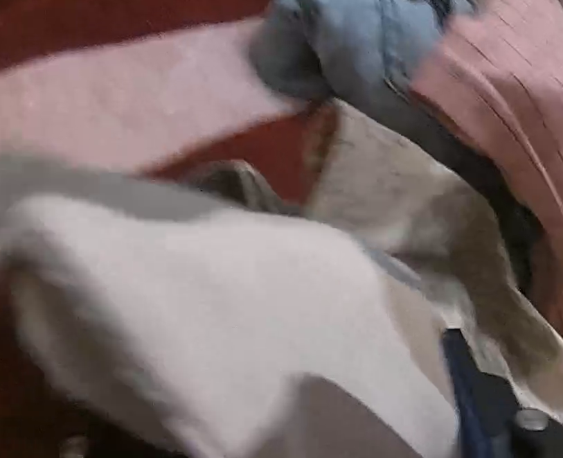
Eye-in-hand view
Estimate depth: point (234, 134). Tell me briefly.
15.7cm from the camera.

At what distance from the camera does point (534, 121) appear? Answer in a sentence.
That's 14.1cm.

Give me the depth of point (435, 405). Answer in a sentence.
It's 8.0cm away.

